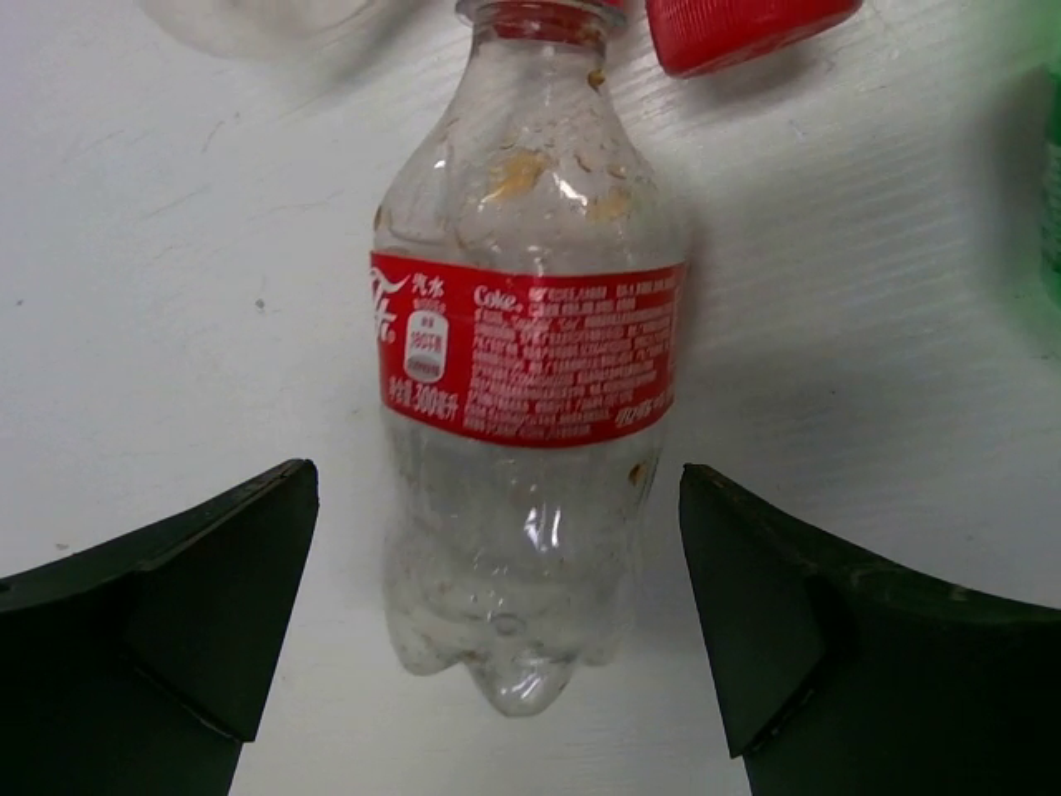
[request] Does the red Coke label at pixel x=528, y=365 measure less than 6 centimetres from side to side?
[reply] Yep.
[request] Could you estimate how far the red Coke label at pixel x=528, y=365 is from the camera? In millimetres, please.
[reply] That's 112 millimetres.
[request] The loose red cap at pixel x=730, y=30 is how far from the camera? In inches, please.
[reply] About 4.0 inches from the camera.
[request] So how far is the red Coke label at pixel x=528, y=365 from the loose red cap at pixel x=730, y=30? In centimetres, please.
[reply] Around 6.3 centimetres.
